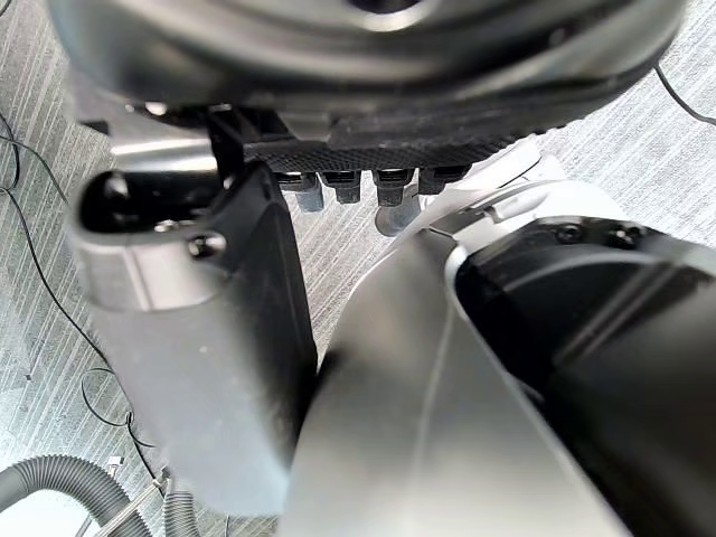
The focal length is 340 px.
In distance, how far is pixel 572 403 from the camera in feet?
0.246

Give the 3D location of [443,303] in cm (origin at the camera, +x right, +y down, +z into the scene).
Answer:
(1.8, 0.7, 7.6)

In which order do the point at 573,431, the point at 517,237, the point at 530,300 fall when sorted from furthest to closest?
the point at 517,237 → the point at 530,300 → the point at 573,431

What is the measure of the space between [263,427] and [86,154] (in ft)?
2.992

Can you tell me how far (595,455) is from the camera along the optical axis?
65 mm

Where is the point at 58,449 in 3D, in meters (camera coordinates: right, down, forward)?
(-0.931, 0.538, 1.009)

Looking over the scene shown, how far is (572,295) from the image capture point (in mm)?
91

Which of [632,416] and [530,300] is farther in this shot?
[530,300]

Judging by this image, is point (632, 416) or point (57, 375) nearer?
point (632, 416)

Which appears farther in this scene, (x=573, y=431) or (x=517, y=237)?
(x=517, y=237)

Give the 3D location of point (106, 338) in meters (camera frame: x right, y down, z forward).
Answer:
(-0.036, 0.009, 0.047)

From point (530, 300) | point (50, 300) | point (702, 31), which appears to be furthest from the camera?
point (50, 300)

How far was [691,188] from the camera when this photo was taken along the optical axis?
552 mm

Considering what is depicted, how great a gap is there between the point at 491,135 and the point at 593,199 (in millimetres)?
201

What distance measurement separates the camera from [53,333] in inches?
34.59

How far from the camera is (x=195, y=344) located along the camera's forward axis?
49 mm

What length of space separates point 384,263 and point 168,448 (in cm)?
7.3

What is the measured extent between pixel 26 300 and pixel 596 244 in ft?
3.978

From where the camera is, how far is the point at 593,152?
0.560 metres

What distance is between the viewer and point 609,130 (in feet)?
1.794

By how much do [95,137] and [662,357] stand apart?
0.930 meters

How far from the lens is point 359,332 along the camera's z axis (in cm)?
8.2

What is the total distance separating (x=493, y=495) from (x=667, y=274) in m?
0.074
